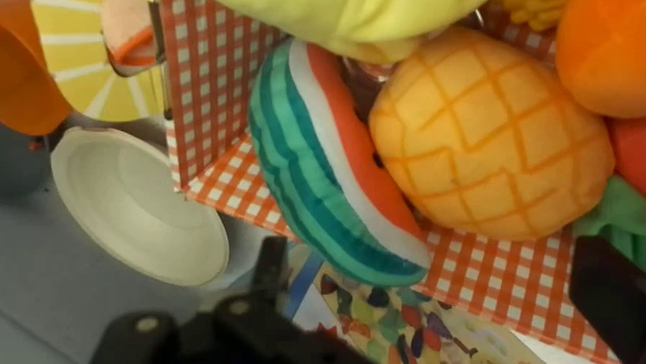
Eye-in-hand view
Prompt: So how far is the point at (60, 233) from the point at (508, 188)? (Unit: centimetres) Say it as you would aloud.
Response: Forty-five centimetres.

Prompt: How far away from the viewer does the point at (634, 29) sit? (Unit: centimetres) Say it as you would aloud.
Response: Eighteen centimetres.

Prompt: How far does the point at (106, 262) lie from the point of view of this shot? (Unit: centimetres) Say it as you would aloud.
Response: Fifty-one centimetres.

Prompt: Please tell me the depth of the point at (600, 182) as seen from the camera. (Unit: centimetres) Say it as you would aloud.
Response: Twenty-one centimetres.

Prompt: So how far away from us is the point at (508, 188) in this picture? (Unit: centimetres) Say it as you would aloud.
Response: Twenty centimetres.

